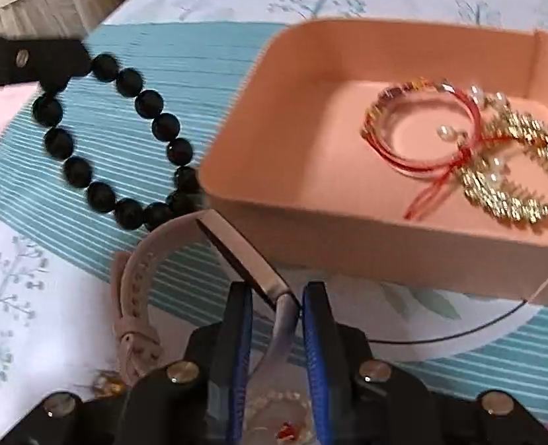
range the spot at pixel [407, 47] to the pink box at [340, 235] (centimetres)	12
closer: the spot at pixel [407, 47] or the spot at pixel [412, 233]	spot at pixel [412, 233]
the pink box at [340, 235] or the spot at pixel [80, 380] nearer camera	pink box at [340, 235]
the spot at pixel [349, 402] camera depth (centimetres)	8
